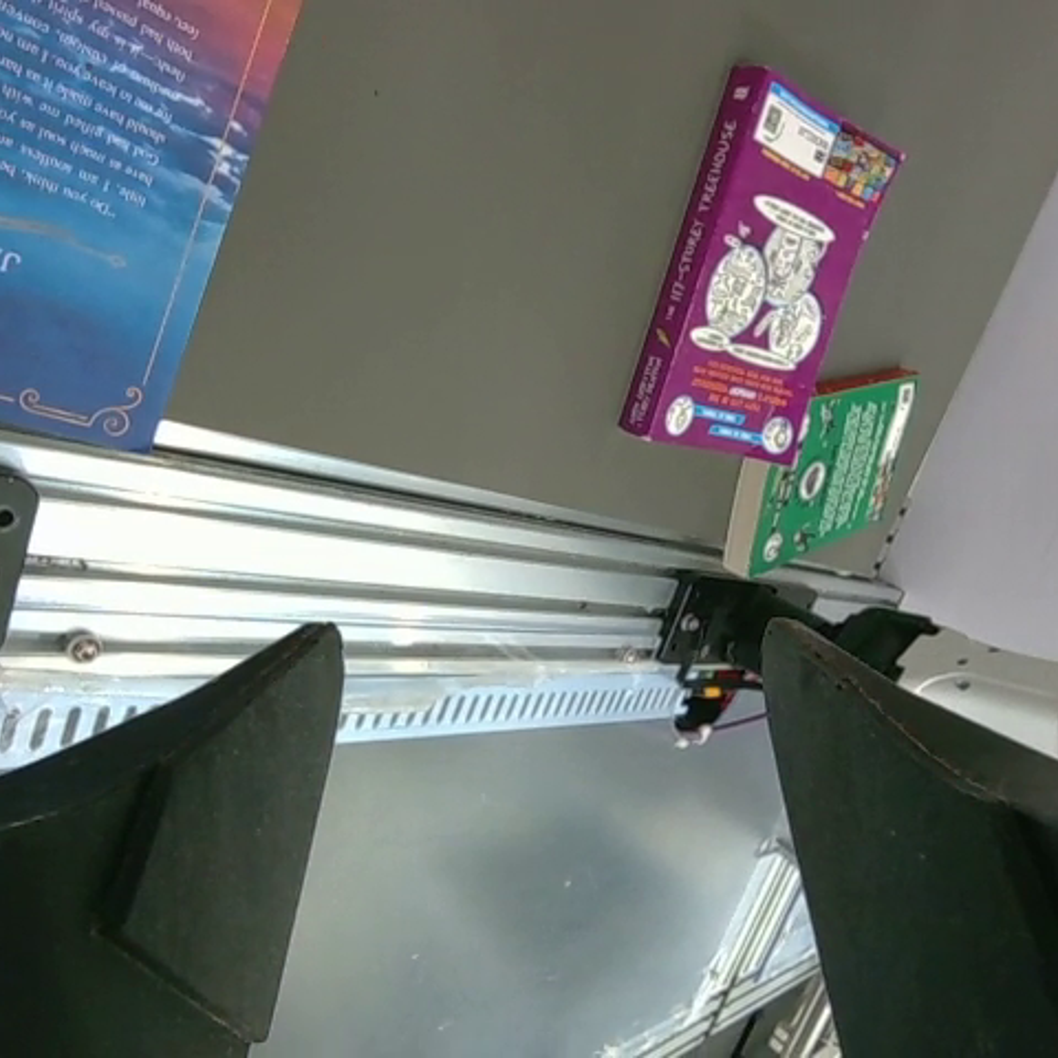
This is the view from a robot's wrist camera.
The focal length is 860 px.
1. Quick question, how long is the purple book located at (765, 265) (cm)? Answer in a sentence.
I make the purple book located at (765, 265) about 19.3 cm.
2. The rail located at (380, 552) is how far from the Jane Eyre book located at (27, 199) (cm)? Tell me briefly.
Best guess: 21.1 cm.
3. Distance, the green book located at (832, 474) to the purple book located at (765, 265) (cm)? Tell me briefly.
Straight line: 21.5 cm.
